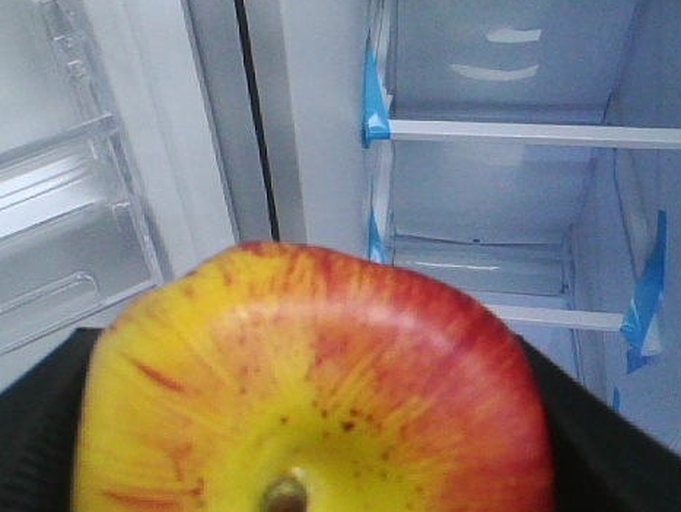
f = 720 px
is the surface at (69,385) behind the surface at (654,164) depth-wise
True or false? False
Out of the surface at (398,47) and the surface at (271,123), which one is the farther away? The surface at (398,47)
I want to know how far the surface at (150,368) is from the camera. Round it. ~3 inches
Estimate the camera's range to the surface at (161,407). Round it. ~3 inches
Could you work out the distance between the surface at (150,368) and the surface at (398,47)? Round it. ~35 inches
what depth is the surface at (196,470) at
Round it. ~3 inches
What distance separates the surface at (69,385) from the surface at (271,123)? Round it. ~12 inches
